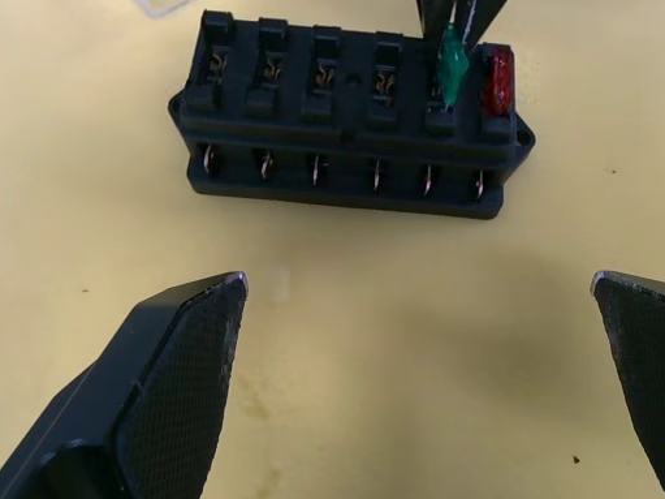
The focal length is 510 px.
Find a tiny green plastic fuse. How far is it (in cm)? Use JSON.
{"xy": [453, 60], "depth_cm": 12.2}
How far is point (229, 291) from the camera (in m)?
0.094
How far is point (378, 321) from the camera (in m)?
0.132
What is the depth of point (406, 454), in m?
0.119
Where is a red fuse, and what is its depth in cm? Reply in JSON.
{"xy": [496, 99], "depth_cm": 12.7}
